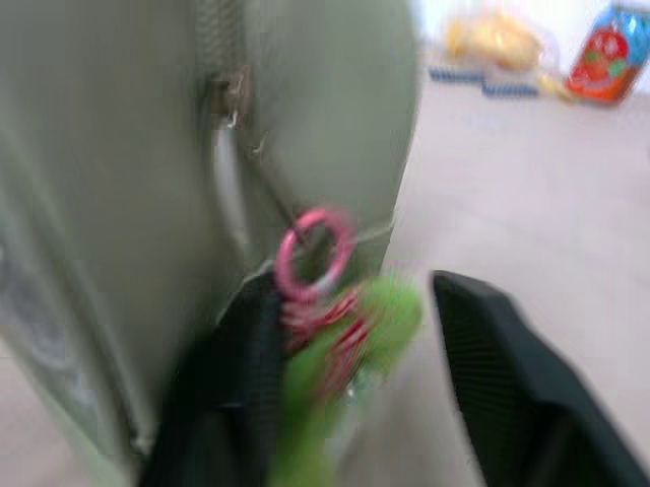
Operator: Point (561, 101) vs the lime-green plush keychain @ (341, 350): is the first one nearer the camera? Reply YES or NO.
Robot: NO
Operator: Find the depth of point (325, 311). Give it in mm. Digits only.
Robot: 87
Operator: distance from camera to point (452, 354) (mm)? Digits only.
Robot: 87
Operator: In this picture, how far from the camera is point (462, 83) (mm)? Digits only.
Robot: 452
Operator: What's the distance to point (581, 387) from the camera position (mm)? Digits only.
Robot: 66
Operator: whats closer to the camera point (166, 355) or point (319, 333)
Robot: point (166, 355)
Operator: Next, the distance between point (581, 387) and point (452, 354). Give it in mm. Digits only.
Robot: 26
